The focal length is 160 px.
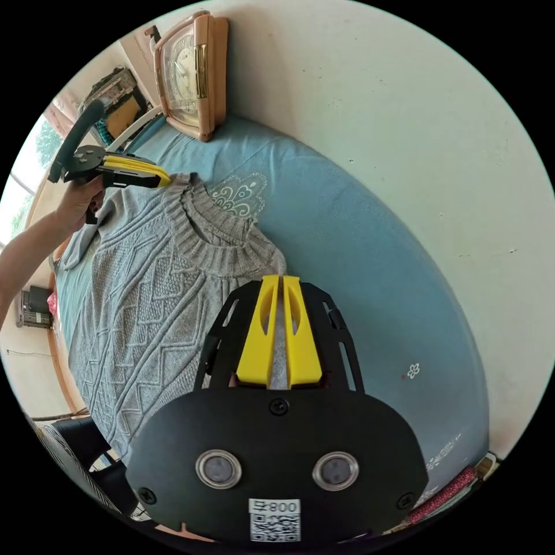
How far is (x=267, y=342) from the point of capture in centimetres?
7.2

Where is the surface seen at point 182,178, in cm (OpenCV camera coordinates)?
(-18.7, -20.0, 24.3)

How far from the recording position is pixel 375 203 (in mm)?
226

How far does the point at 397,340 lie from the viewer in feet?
0.61

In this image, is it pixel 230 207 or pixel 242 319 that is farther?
pixel 230 207

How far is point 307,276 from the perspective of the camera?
0.701 feet

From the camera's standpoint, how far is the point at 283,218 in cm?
23.1

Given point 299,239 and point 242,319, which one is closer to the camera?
point 242,319

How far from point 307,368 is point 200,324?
183mm

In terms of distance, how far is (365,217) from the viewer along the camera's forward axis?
222 millimetres

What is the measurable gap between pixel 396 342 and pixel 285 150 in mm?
379

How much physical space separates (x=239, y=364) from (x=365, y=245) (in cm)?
22.4

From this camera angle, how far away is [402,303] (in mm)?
193

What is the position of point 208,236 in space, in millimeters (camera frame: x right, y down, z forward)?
(-109, -71, 231)

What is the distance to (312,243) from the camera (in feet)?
0.72

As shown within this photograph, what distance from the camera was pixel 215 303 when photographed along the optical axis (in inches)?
8.18

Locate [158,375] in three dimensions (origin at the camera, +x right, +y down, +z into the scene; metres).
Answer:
(-0.197, 0.151, 0.195)

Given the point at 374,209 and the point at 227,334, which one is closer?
the point at 227,334

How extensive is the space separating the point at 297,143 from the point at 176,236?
0.956 feet

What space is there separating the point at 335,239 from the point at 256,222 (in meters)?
0.12

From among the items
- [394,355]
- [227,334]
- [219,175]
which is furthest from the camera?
[219,175]

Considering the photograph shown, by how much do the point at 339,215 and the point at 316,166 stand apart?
0.11 m

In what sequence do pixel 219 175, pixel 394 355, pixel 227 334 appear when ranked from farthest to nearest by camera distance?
pixel 219 175 → pixel 394 355 → pixel 227 334
